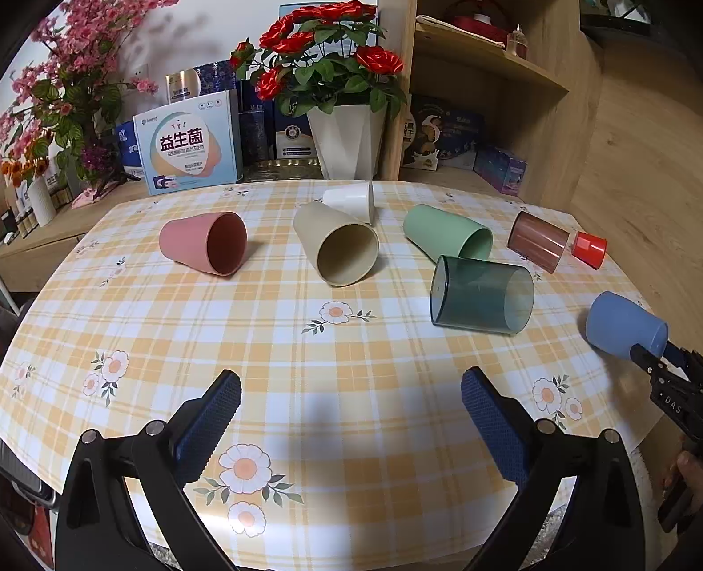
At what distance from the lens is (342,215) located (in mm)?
276

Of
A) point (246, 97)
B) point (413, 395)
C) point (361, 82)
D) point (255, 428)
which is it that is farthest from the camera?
point (246, 97)

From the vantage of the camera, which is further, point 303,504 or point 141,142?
point 141,142

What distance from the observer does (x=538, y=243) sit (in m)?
0.339

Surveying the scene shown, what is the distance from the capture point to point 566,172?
0.513 m

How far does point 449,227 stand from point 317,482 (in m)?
0.279

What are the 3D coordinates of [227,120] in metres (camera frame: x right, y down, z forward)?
(-0.275, -0.370, 0.486)

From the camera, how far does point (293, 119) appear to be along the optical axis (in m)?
0.660

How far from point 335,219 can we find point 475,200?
1.333 feet

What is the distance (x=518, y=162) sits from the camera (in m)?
0.603

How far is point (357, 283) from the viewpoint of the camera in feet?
0.978

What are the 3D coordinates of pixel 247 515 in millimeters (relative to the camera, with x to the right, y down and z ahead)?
(-68, 149, 121)

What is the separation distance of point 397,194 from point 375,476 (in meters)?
0.464

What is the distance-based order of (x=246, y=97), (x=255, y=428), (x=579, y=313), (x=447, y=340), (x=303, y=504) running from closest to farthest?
(x=303, y=504) < (x=255, y=428) < (x=447, y=340) < (x=579, y=313) < (x=246, y=97)

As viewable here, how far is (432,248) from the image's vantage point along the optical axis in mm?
312

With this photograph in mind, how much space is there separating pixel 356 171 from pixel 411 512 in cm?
57.4

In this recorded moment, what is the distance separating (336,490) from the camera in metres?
0.143

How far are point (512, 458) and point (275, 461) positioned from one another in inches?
6.11

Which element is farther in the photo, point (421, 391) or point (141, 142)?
point (141, 142)

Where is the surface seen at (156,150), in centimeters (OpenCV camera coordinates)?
(-47.9, -33.8, 48.7)

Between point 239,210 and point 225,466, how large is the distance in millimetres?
388

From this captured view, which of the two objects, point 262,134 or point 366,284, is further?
point 262,134

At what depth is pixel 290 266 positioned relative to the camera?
1.033 feet
